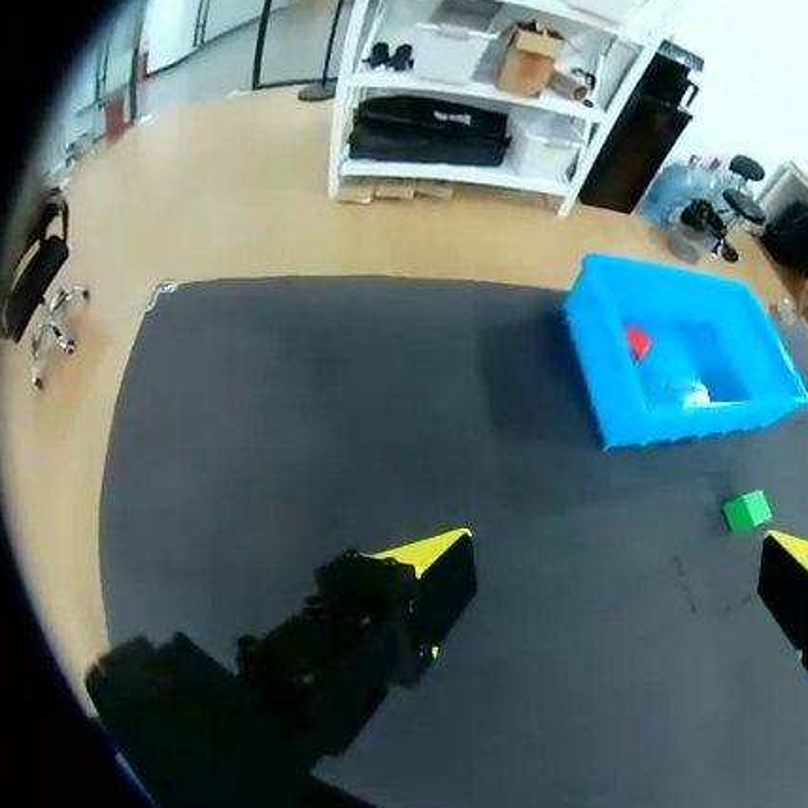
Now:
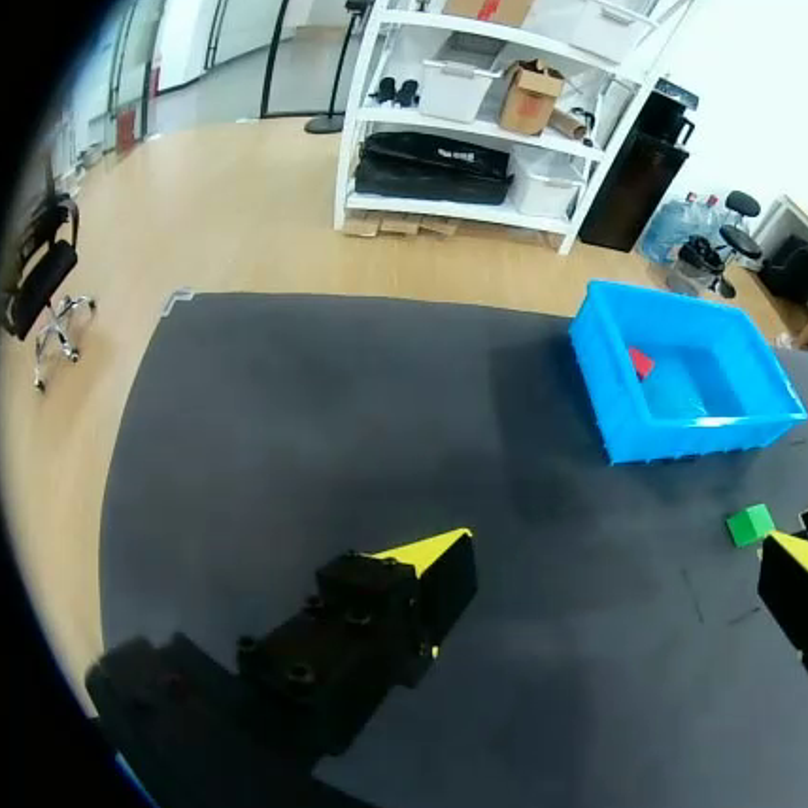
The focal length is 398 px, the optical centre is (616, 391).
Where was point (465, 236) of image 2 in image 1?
[462, 200]
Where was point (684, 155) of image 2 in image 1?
[687, 117]
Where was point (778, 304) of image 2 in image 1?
[781, 270]
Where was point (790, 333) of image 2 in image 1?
[791, 298]
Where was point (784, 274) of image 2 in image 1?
[787, 239]
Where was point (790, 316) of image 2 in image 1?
[792, 281]
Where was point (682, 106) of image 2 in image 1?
[686, 68]
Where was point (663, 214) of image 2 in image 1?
[665, 176]
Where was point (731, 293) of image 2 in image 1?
[733, 257]
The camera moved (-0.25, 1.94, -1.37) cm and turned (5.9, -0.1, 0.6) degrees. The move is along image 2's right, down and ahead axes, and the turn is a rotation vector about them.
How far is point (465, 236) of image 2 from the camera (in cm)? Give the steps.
In image 1: (462, 200)
Lens distortion: too large to triangulate
Depth ≈ 163.4 cm
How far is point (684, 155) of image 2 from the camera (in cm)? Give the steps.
In image 1: (687, 117)
Lens distortion: too large to triangulate
Depth ≈ 172.3 cm
